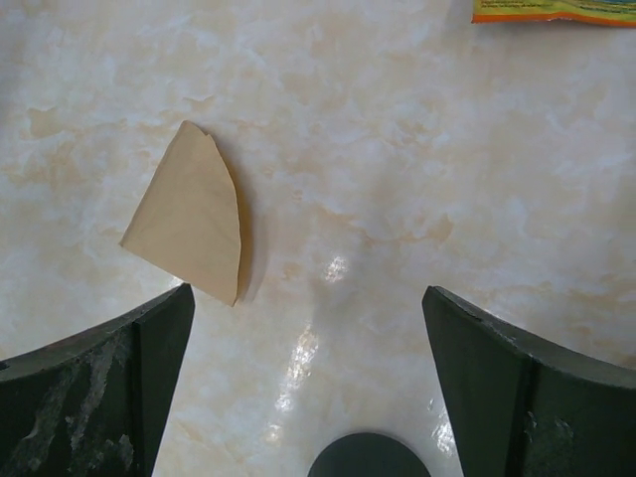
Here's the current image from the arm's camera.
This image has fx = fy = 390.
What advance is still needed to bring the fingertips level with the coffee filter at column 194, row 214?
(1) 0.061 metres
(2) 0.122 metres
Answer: 2
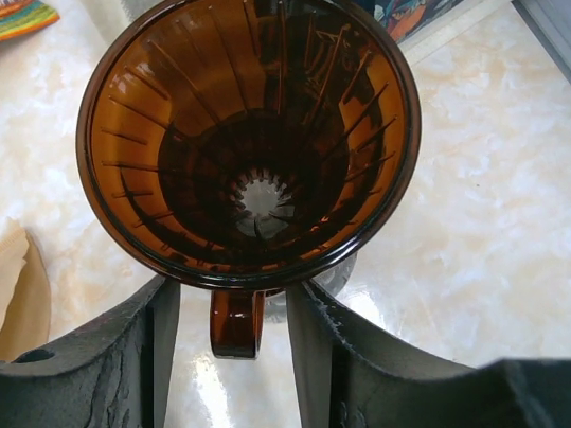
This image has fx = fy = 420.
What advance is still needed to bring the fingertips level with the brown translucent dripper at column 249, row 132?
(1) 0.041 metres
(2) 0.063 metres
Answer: 2
